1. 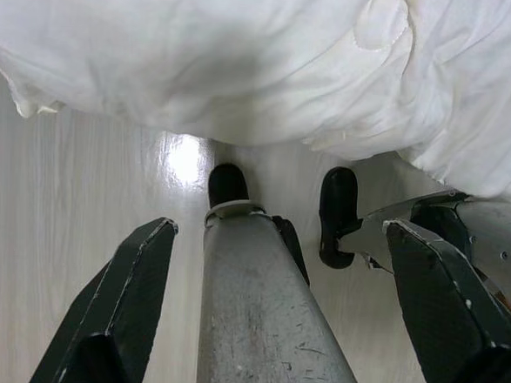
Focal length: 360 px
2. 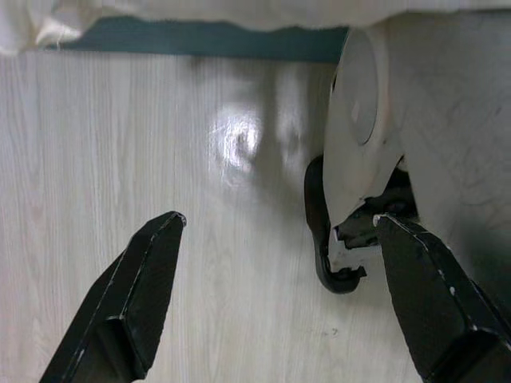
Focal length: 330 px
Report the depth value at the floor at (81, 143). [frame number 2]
0.478 m.
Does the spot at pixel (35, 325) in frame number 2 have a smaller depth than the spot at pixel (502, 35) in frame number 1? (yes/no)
No.
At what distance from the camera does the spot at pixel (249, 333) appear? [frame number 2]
0.536 m.
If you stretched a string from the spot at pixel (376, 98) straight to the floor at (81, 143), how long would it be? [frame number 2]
0.450 m.
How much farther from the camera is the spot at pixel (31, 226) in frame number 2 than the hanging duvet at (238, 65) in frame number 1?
0.308 m.
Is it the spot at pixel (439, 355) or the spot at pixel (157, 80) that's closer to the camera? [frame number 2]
The spot at pixel (439, 355).
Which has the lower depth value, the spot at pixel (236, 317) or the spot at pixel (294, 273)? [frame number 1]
The spot at pixel (236, 317).
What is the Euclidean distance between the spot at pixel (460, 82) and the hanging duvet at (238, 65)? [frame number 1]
0.140 m.
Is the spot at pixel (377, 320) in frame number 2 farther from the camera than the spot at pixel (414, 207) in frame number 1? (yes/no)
Yes.
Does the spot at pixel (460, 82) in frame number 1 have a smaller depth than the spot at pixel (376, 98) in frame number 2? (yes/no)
No.
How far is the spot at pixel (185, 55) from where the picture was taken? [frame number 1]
0.187 m.
